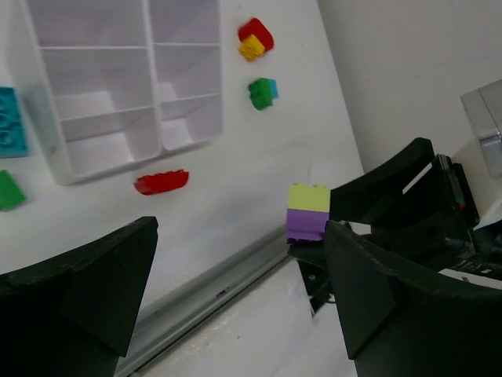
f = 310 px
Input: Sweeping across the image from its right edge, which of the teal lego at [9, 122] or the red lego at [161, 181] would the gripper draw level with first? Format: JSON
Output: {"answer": "the red lego"}
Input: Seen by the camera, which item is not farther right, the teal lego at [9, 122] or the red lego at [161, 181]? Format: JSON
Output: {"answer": "the teal lego"}
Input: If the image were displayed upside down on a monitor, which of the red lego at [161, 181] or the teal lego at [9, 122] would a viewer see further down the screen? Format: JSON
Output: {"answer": "the teal lego"}
